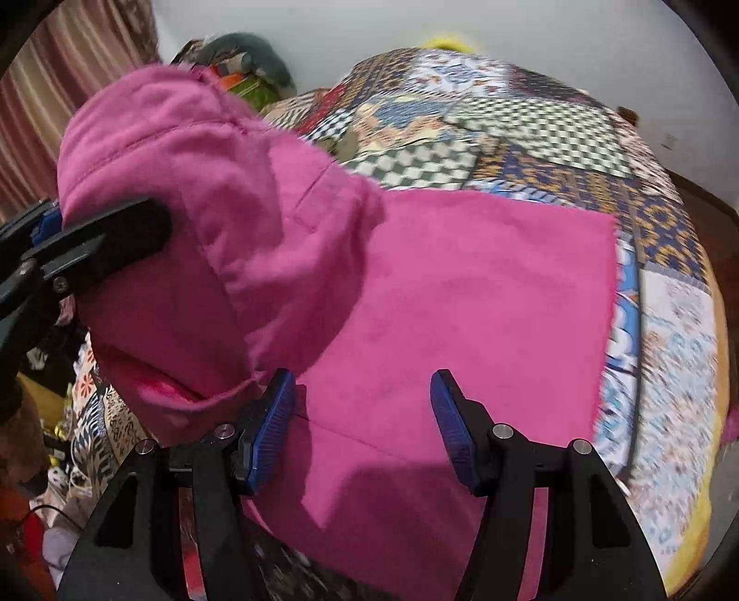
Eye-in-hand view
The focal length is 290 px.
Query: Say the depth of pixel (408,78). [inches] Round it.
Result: about 17 inches
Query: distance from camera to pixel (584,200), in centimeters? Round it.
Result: about 21 centimeters
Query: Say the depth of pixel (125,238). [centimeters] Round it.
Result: about 6 centimeters
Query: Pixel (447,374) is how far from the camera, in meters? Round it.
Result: about 0.11 meters
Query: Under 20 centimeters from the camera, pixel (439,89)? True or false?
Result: false
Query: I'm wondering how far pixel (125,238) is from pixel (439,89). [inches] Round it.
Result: about 22 inches
